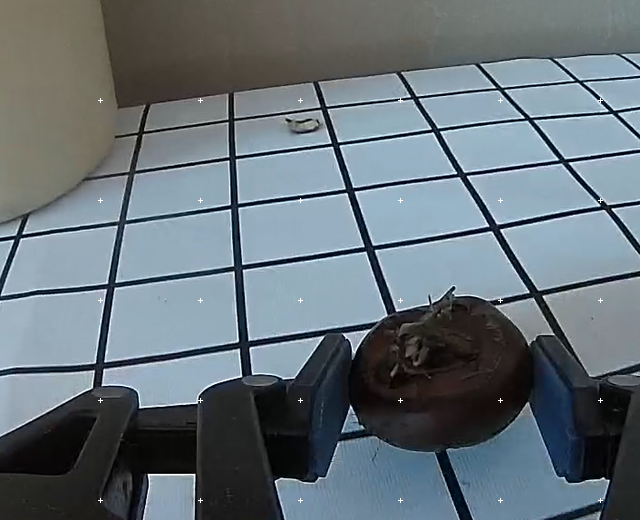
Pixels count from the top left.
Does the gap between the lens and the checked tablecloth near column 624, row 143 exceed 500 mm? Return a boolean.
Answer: False
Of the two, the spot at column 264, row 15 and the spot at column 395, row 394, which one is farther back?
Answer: The spot at column 264, row 15
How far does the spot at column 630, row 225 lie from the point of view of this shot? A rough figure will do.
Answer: Approx. 239 mm
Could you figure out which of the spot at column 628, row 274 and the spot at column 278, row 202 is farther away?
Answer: The spot at column 278, row 202
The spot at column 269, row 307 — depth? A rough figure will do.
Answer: Approx. 224 mm
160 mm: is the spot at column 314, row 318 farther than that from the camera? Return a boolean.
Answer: True
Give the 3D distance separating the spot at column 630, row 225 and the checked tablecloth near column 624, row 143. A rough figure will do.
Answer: Approx. 68 mm
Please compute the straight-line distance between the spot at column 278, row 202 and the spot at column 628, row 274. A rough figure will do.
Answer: Approx. 137 mm
